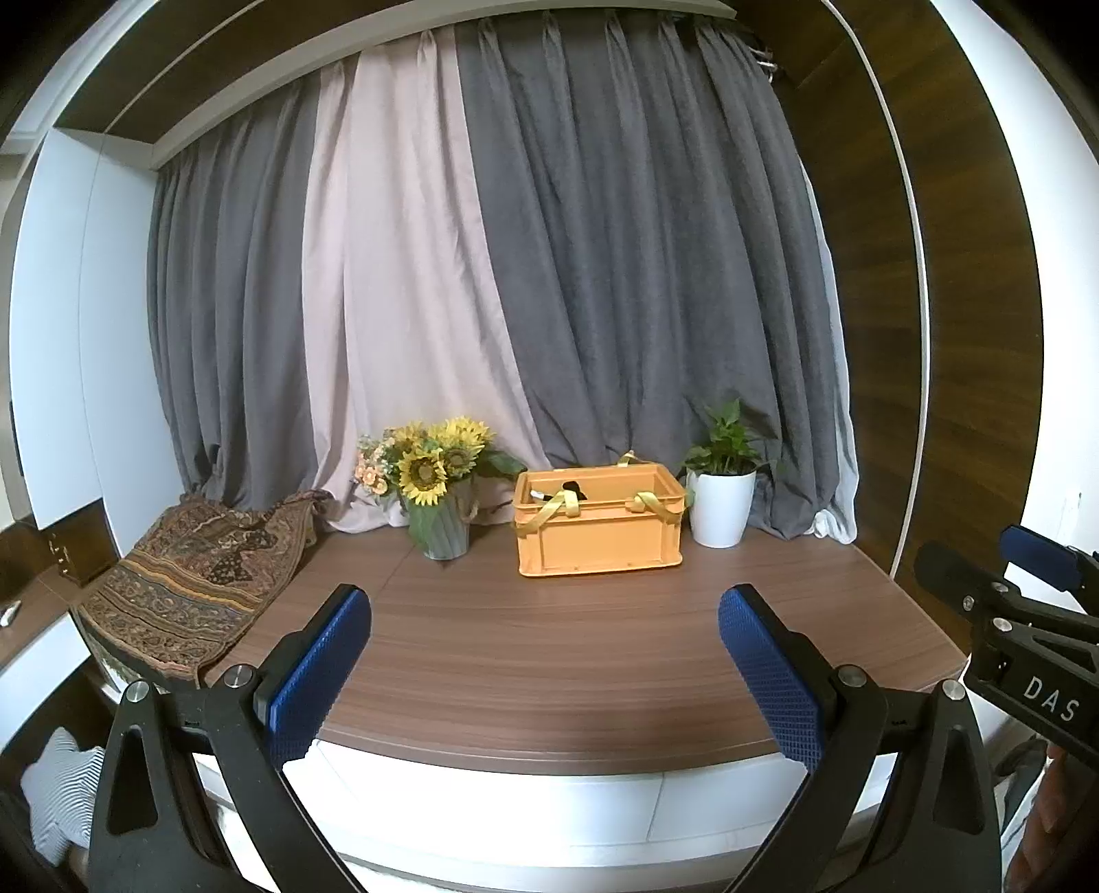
Q: Point to a curtain, then give the depth in centimetres.
A: (550, 275), 76.0 centimetres
Q: Estimate the distance from the camera to the white potted plant.
A: About 72.4 centimetres.
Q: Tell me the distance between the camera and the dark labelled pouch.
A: No dark labelled pouch in view, so I can't say.
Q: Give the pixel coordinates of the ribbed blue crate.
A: This image doesn't seem to have a ribbed blue crate in it.
Q: Point to a patterned cloth, then give the depth in centimetres.
A: (193, 584), 63.3 centimetres
Q: Find the orange crate. Give the pixel, then the depth in centimetres.
A: (598, 533), 70.5 centimetres
